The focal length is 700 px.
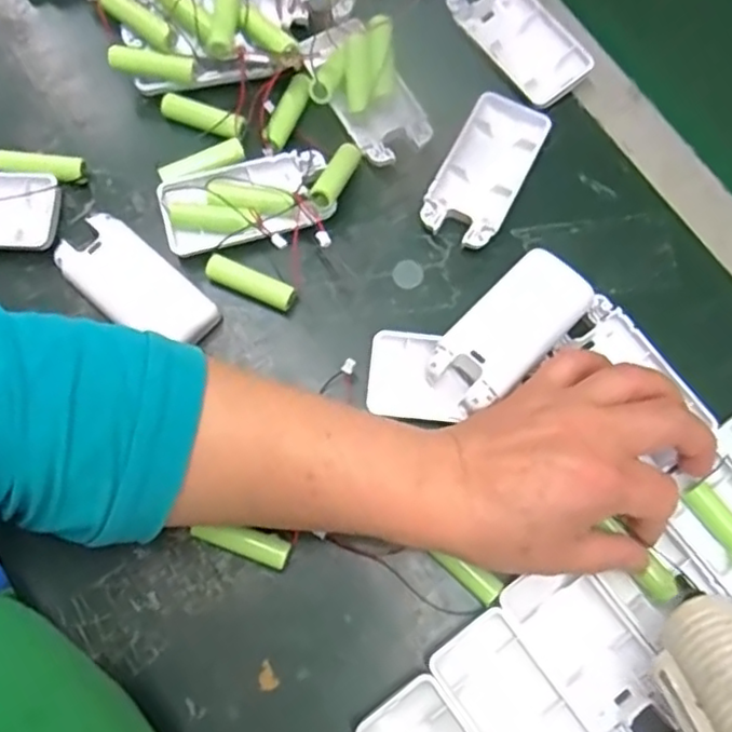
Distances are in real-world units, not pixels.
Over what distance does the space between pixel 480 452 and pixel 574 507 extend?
0.045 m

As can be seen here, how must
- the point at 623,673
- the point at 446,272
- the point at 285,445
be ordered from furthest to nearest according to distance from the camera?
the point at 446,272 > the point at 623,673 > the point at 285,445

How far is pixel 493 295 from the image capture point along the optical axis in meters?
0.366

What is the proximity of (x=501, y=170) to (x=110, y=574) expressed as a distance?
0.302 metres

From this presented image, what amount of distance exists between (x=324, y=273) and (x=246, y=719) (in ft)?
0.760

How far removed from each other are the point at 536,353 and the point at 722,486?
4.62 inches

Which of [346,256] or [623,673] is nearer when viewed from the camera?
[623,673]

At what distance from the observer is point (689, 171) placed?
0.414 meters

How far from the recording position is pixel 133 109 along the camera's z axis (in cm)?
42.0

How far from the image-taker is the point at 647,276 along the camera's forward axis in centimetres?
39.4

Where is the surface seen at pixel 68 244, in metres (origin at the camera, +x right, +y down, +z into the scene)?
(-0.163, -0.067, 0.382)

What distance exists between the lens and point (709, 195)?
409 millimetres

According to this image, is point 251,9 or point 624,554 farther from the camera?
point 251,9

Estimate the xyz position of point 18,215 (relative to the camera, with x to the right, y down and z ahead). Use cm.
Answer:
(-19.2, -8.3, 38.5)

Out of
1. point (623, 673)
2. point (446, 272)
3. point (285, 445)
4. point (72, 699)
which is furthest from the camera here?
point (446, 272)

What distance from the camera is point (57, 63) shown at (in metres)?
0.423

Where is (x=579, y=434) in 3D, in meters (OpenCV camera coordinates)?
(0.092, 0.030, 0.302)

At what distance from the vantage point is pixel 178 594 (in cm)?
34.8

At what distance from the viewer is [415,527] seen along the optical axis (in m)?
0.297

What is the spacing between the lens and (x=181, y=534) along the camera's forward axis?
1.162 feet

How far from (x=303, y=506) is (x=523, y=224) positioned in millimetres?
207

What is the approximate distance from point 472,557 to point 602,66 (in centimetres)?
31.0

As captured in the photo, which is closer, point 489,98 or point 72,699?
point 72,699
